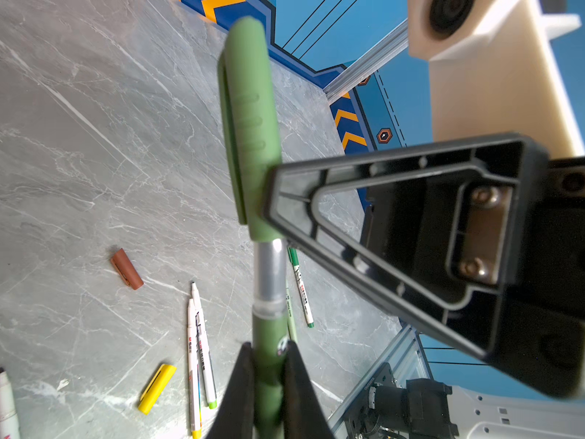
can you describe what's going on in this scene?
a gripper is holding a green and silver pen up close to the camera, above a grey marbled surface. several other pens and a couple of short brown and yellow pieces are scattered on the surface. there's a blue area with dark and orange markings at the far side.
Where along the depth axis is the spot at [131, 145], counting from the camera in centimeters?
Around 28.5 cm.
For the spot at [119, 15] and the olive-green pen @ [268, 328], whose distance to the camera is larger?
Probably the spot at [119, 15].
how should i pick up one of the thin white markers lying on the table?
grip it gently across the middle of its barrel
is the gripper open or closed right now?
closed around something
